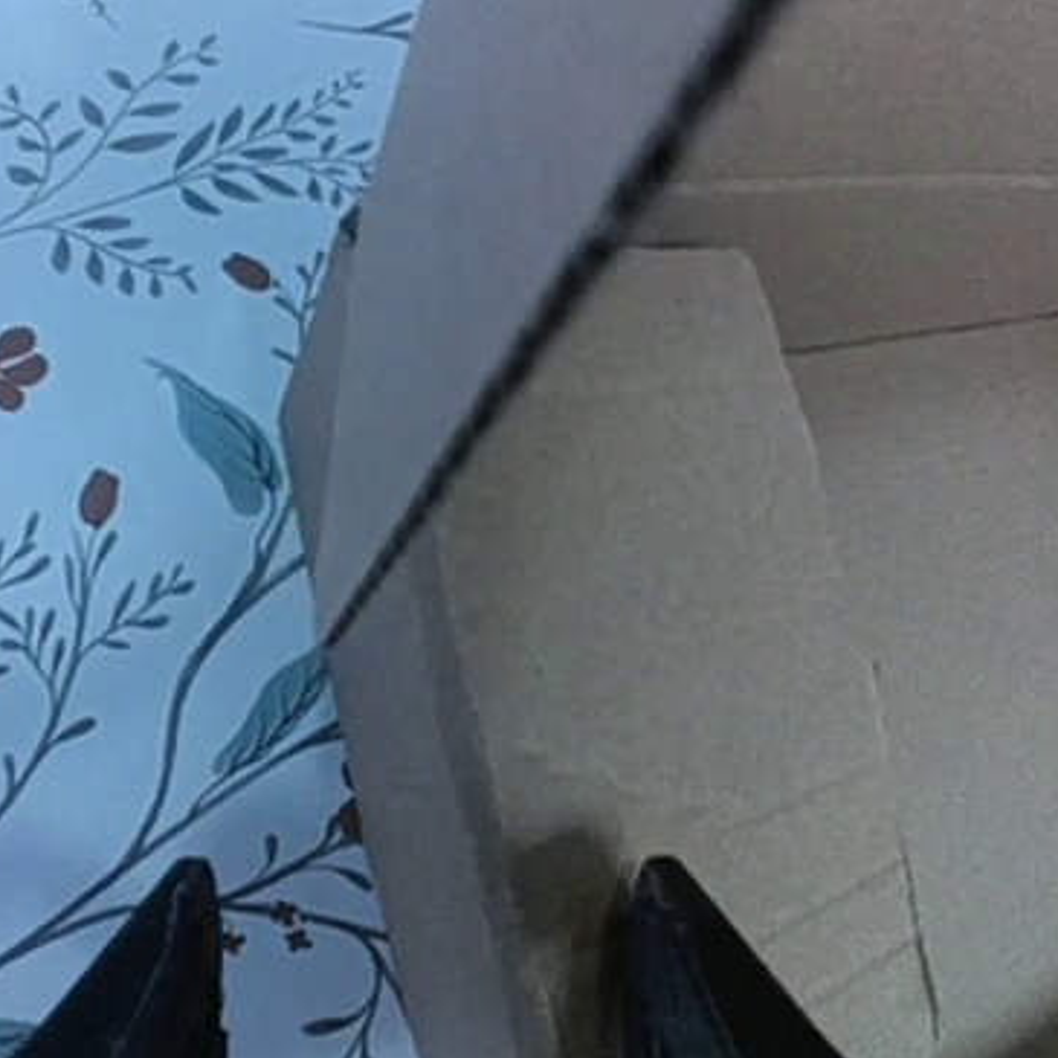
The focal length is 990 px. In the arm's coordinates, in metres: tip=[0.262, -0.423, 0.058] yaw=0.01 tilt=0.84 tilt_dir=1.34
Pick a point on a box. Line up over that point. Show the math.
Box: at (815, 589)
Spot straight below the gripper: (332, 861)
Error right in the image: about 0.048 m
Error up in the image: about 0.035 m
Image right, in the arm's axes = (cos(yaw), sin(yaw)) = (cos(0.01), sin(0.01)) = (1.000, 0.010)
Image up, in the arm's axes = (-sin(yaw), cos(yaw)) = (-0.010, 1.000)
Move = error right * image right + error up * image up = 0.048 * (1.000, 0.010) + 0.035 * (-0.010, 1.000) = (0.048, 0.035) m
Goal = tip + move = (0.262, -0.423) + (0.048, 0.035) = (0.310, -0.388) m
Length of the move = sqrt(0.048^2 + 0.035^2) = 0.059 m
Already lined up (within 0.02 m)? 0.059 >= 0.02, so no
